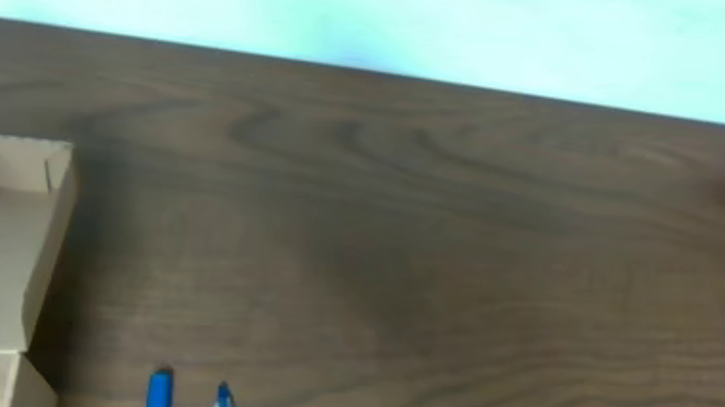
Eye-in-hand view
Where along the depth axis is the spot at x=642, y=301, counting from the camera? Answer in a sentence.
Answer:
It's roughly 55.1 centimeters from the lens.
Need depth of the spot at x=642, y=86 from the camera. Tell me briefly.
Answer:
64.0 centimeters.
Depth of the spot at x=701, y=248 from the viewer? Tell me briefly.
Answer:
Roughly 59.6 centimeters.
